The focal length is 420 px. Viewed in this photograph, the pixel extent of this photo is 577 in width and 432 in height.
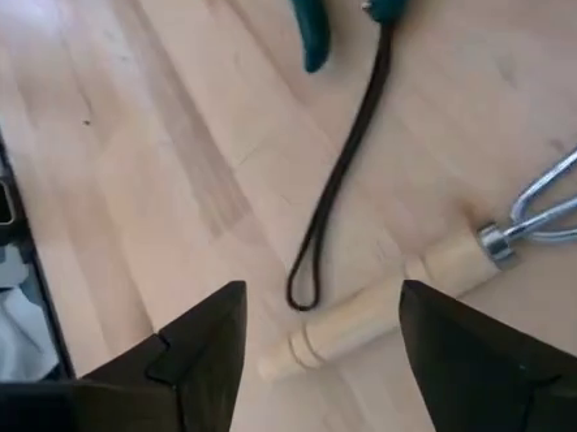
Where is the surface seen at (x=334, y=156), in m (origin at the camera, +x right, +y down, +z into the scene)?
(0.018, -0.023, 0.167)

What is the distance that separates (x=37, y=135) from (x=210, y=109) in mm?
183

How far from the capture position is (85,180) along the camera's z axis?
0.27m

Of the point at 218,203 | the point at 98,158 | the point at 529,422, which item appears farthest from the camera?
the point at 98,158

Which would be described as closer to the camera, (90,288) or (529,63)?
(529,63)

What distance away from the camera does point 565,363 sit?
64 millimetres

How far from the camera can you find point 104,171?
0.852 feet

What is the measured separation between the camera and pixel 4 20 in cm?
35.1

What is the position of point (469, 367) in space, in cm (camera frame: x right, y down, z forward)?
(3.2, 2.7, 7.4)

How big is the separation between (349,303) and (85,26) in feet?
0.83

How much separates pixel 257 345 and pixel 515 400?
5.40 inches

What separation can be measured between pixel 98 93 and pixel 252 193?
0.14m

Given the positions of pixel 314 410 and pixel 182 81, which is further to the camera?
pixel 182 81

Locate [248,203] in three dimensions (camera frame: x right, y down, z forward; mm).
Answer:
(-18, -5, 192)

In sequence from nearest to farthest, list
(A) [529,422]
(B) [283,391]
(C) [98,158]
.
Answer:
(A) [529,422] → (B) [283,391] → (C) [98,158]

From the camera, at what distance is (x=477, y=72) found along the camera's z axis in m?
0.14

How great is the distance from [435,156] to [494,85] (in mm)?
28

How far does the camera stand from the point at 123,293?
24.6 centimetres

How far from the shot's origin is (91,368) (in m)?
0.26

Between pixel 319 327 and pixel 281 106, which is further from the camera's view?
pixel 281 106

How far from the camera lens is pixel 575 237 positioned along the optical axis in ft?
0.40

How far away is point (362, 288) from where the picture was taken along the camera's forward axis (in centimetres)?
15.9

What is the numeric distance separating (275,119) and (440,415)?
134 millimetres
